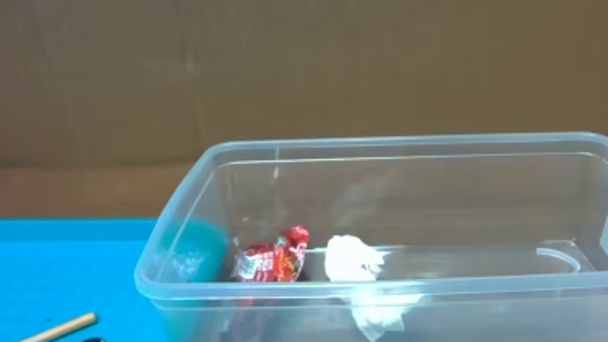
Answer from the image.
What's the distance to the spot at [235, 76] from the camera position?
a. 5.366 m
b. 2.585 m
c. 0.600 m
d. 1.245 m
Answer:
c. 0.600 m
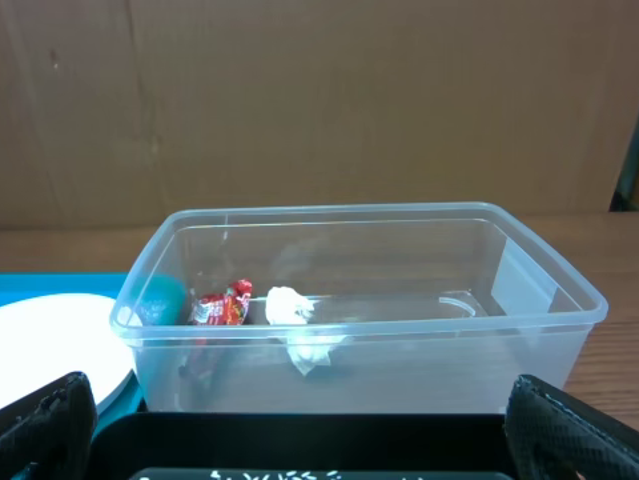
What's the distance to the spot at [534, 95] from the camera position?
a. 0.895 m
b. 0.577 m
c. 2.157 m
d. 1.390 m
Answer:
b. 0.577 m
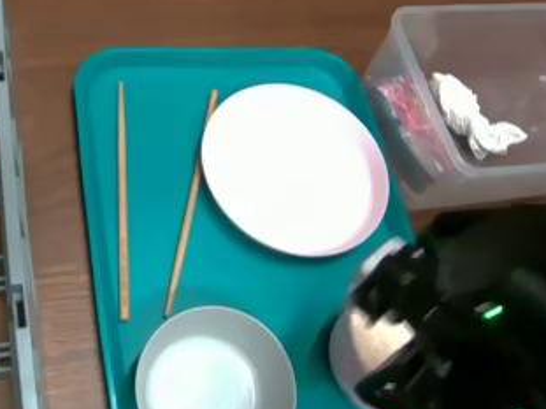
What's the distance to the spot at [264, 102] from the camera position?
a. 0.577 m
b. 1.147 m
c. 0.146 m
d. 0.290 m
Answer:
a. 0.577 m
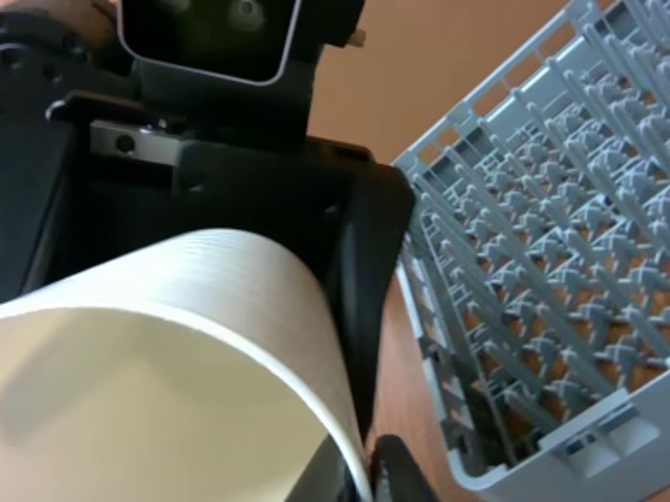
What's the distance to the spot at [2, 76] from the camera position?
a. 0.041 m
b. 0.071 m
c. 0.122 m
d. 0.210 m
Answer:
d. 0.210 m
